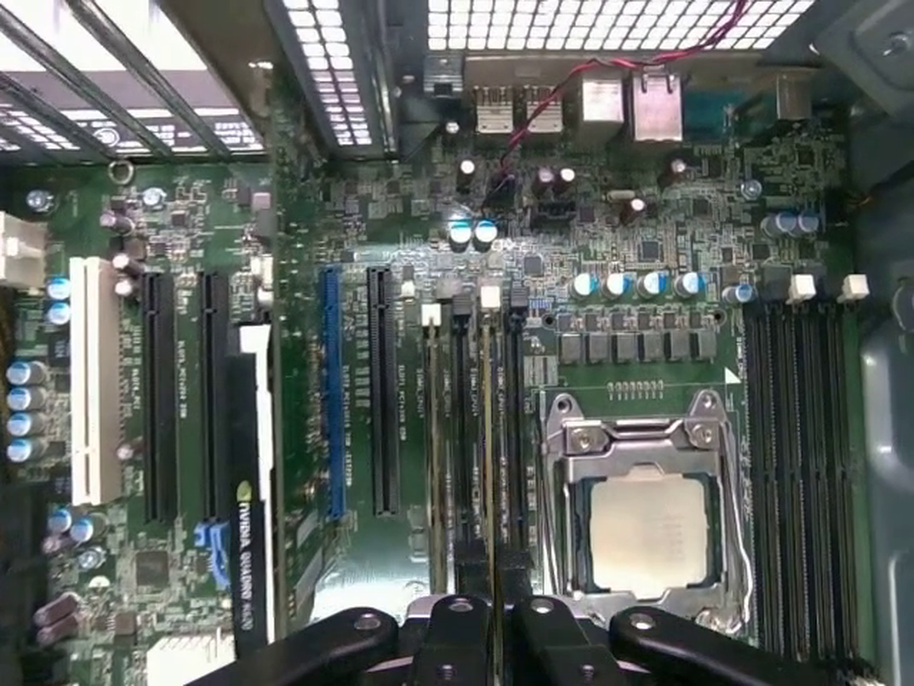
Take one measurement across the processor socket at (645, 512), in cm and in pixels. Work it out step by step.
Actual span ≈ 7.3 cm
Edges: (548, 515), (739, 511)
Span in the image = √((739 - 548)² + (515 - 511)²) = 191 px
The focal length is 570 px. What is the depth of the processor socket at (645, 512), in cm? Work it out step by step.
Depth = focal length × actual span / span in the image = 570 × 7.3 / 191 = 21.8 cm
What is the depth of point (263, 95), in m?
0.146
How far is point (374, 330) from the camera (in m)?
0.205
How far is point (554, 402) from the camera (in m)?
0.213
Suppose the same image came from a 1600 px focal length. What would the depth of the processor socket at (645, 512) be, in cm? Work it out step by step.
Depth = focal length × actual span / span in the image = 1600 × 7.3 / 191 = 61.2 cm
